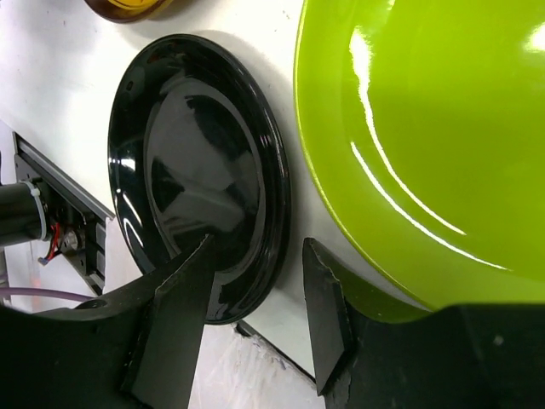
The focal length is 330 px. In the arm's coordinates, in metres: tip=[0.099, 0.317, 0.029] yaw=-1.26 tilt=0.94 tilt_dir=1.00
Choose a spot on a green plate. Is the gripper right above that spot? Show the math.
Green plate: pixel (426, 128)
Where the gripper would land: (258, 246)
Offset right in the image ≈ 0.065 m
Offset up in the image ≈ 0.052 m
Image right, in the arm's axes = (cos(yaw), sin(yaw)) = (cos(-1.26), sin(-1.26)) = (0.306, -0.952)
Image up, in the arm's axes = (-sin(yaw), cos(yaw)) = (0.952, 0.306)
Move = offset right × image right + offset up × image up = 0.065 × (0.306, -0.952) + 0.052 × (0.952, 0.306) = (0.069, -0.046) m
New position = tip + move = (0.099, 0.317) + (0.069, -0.046) = (0.168, 0.271) m
Length of the move = √(0.069² + (-0.046)²) = 0.083 m
Lined up (within 0.02 m)? 0.083 ≥ 0.02, so no
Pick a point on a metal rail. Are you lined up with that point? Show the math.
Metal rail: pixel (60, 204)
Where the gripper would land: (258, 246)
Offset right in the image ≈ -0.280 m
Offset up in the image ≈ -0.020 m (measured in the arm's xy plane; from this camera angle, the point appears above the landing spot)
Image right, in the arm's axes = (cos(yaw), sin(yaw)) = (cos(-1.26), sin(-1.26)) = (0.306, -0.952)
Image up, in the arm's axes = (-sin(yaw), cos(yaw)) = (0.952, 0.306)
Move = offset right × image right + offset up × image up = -0.280 × (0.306, -0.952) + (-0.020) × (0.952, 0.306) = (-0.105, 0.260) m
New position = tip + move = (0.099, 0.317) + (-0.105, 0.260) = (-0.006, 0.577) m
Length of the move = √((-0.105)² + 0.260²) = 0.280 m
Lined up (within 0.02 m)? 0.280 ≥ 0.02, so no
